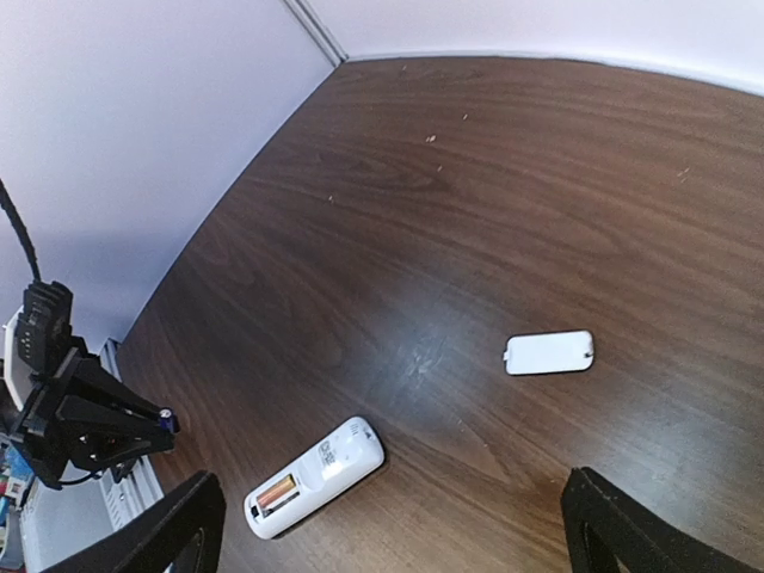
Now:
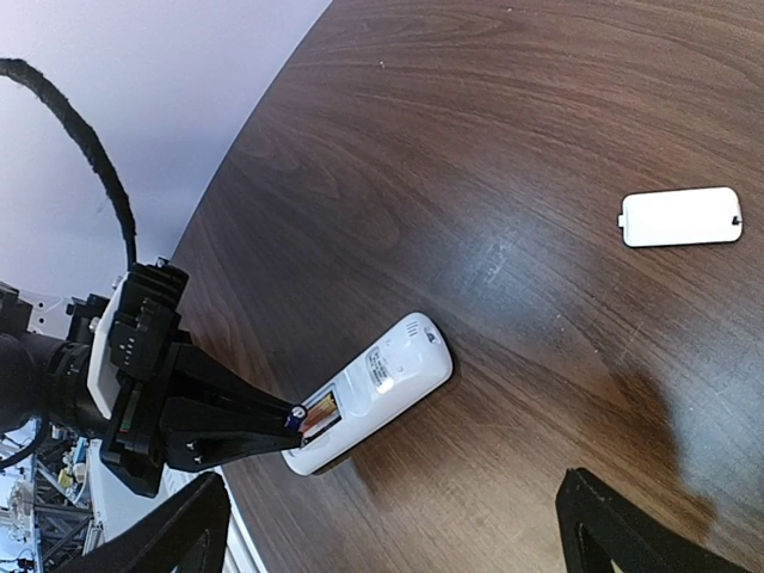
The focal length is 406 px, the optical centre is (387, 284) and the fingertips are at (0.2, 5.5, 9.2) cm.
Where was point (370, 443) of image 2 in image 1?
[322, 512]
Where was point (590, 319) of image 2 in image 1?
[481, 423]
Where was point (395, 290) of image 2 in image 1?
[339, 399]
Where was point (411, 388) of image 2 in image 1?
[353, 471]
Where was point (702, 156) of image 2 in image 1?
[570, 308]
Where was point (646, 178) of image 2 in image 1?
[527, 324]
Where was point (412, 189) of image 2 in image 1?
[353, 320]
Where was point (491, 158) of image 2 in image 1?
[415, 301]
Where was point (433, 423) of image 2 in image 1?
[370, 496]
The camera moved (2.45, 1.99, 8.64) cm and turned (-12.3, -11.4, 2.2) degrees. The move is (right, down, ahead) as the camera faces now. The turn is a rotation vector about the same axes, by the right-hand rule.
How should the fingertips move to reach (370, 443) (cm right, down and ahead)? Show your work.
In image 1: (322, 512)
Lens distortion: too large to triangulate
Estimated depth: about 23.9 cm
Right of the camera: about -1.1 cm
Down from the camera: about 9.9 cm
Offset = (right, down, depth) - fingertips = (-1.1, 9.9, 23.9) - (0.2, 5.5, 9.2) = (-1.3, 4.4, 14.7) cm
Between the fingers? no
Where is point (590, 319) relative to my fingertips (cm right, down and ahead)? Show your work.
In image 1: (481, 423)
Lens distortion: too large to triangulate
Estimated depth: about 17.8 cm
Right of the camera: about 9.7 cm
Down from the camera: about 1.7 cm
Offset = (right, down, depth) - fingertips = (9.7, 1.7, 17.8) - (0.2, 5.5, 9.2) = (9.5, -3.8, 8.6) cm
Between the fingers? no
